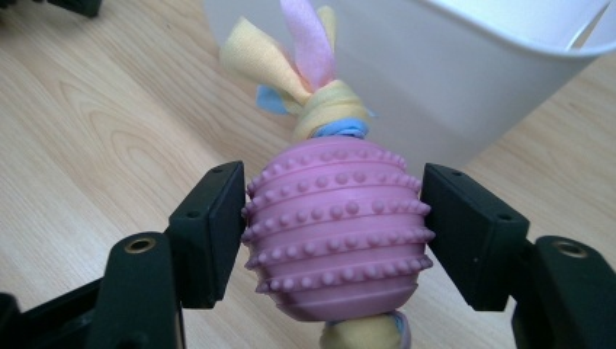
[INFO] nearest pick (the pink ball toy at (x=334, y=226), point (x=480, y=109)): pink ball toy at (x=334, y=226)
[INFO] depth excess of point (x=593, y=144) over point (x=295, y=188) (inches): 7.6
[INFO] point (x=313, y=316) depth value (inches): 2.8
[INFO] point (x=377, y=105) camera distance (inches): 7.2
